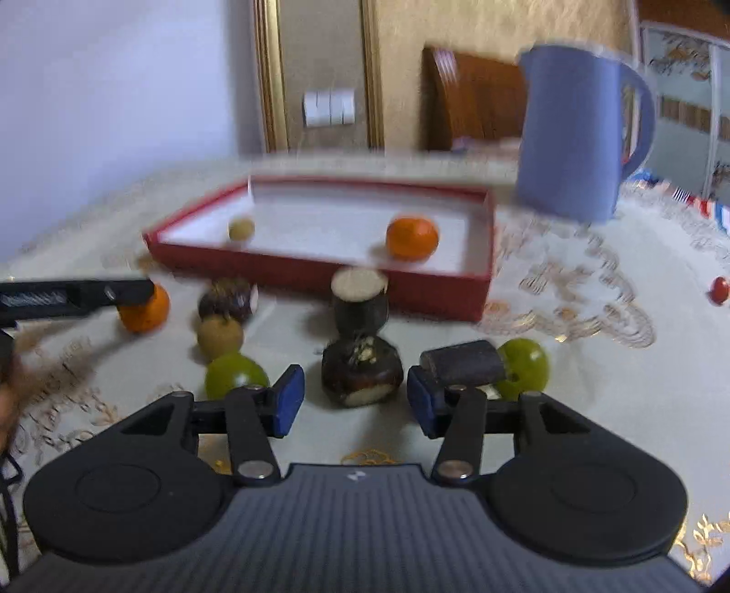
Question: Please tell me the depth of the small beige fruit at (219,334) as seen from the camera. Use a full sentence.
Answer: The small beige fruit at (219,334) lies at roughly 7.4 in from the camera.

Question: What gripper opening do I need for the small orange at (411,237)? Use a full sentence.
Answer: The breadth of the small orange at (411,237) is about 1.7 in.

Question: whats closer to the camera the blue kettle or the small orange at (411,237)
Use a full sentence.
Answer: In this photo, of the blue kettle and the small orange at (411,237), the one closer to the camera is the small orange.

